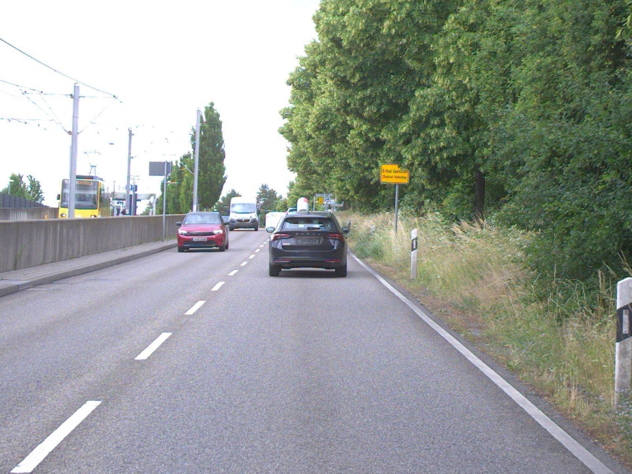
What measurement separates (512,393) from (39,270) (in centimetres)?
1923

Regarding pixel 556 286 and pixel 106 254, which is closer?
pixel 556 286

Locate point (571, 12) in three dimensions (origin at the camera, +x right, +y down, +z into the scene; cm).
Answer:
(316, -276, 1741)

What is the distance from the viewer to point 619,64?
17.4 m

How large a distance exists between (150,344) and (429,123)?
19480 mm

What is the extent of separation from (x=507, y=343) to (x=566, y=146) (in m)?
2.40

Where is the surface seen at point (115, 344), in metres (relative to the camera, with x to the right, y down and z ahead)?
(-2.25, 1.20, 15.80)

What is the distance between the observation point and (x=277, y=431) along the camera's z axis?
392 inches

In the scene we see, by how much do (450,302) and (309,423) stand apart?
1375 cm

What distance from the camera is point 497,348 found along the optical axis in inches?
629

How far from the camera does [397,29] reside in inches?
853

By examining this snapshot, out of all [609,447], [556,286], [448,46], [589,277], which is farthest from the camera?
[448,46]

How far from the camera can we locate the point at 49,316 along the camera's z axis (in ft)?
65.1

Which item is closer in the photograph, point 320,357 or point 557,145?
point 320,357

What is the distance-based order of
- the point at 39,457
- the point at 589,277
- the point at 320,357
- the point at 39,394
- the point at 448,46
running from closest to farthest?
the point at 39,457, the point at 39,394, the point at 320,357, the point at 589,277, the point at 448,46

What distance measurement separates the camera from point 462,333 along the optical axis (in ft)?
58.2

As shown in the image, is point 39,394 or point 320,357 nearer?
point 39,394

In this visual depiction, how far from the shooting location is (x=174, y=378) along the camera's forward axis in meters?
12.8

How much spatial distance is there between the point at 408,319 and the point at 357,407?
8.78m

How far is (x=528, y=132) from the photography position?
1652 centimetres

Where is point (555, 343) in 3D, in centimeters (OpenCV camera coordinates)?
(238, 106, 1404)

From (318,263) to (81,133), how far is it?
37.8 m

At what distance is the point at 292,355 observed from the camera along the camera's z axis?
14.8 metres
